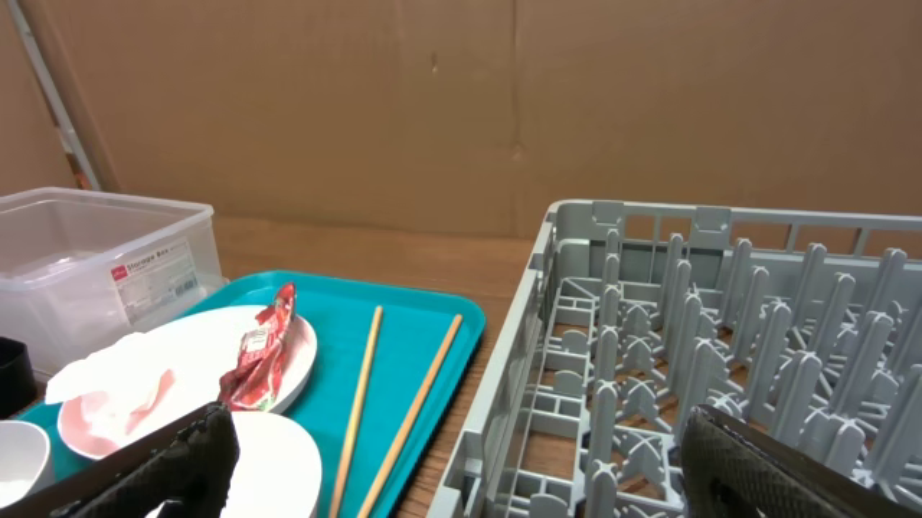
How far to the side of the end effector does the teal tray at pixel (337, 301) lie? Give it in centimeters. Roughly is fine. Write numbers in words.
left by thirteen centimetres
Along the approach direction, how far is the thin wooden chopstick at pixel (455, 323) past the fingertips? Give it in centimeters. Roughly is fine. Write numbers in words.
thirty centimetres
How far is the teal tray beyond where the jaws currently end, along the gripper axis? Give it in centimeters. Roughly is fine. Write numbers in words.
thirty-six centimetres
